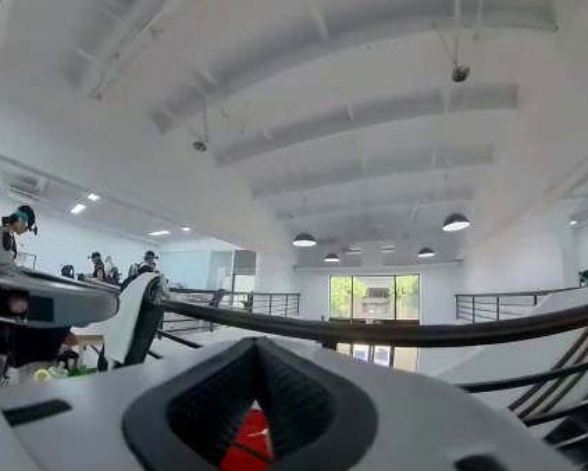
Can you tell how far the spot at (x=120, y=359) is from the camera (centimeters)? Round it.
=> 69cm.
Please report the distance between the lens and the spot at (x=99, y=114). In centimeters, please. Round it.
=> 203cm.
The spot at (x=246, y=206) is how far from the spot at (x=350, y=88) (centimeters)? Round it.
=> 366cm.
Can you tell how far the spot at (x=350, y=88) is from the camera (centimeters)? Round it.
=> 269cm.
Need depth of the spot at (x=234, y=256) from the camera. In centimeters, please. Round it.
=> 655cm.
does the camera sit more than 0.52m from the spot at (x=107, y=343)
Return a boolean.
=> True
